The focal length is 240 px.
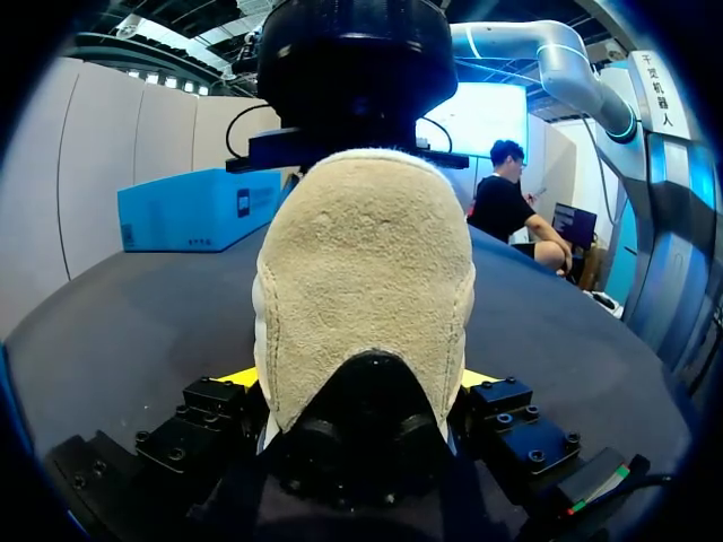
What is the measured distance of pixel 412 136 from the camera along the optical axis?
0.11 meters

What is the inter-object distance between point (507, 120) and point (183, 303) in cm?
205.2

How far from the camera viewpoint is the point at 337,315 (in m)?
0.06

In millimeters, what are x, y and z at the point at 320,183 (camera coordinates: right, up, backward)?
(-10, 23, -57)

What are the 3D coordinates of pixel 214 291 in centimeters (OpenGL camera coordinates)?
(-16.2, -1.7, -23.0)

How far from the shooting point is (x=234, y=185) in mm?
369

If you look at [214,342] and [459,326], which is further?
[214,342]

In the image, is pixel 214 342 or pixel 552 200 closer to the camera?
pixel 214 342

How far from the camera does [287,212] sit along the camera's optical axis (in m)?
0.06

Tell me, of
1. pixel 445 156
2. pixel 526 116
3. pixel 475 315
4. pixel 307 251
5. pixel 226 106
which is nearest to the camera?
pixel 307 251

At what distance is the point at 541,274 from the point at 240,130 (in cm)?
282.2

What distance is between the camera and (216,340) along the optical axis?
16.0cm

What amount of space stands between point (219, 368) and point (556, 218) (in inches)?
112.83

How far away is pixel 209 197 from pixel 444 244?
1.255 feet

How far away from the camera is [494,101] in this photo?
1233 mm

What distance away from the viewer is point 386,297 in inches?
2.27

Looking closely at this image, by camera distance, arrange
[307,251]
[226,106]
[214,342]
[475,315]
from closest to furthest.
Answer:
[307,251] → [214,342] → [475,315] → [226,106]

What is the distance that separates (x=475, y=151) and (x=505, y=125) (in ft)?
1.15

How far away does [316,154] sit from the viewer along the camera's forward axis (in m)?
0.10

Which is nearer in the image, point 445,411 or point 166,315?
point 445,411

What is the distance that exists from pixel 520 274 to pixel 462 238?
0.38 m

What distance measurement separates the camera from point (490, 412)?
2.29 inches

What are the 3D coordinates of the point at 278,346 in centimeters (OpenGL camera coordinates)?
(-2.2, -1.9, -6.0)
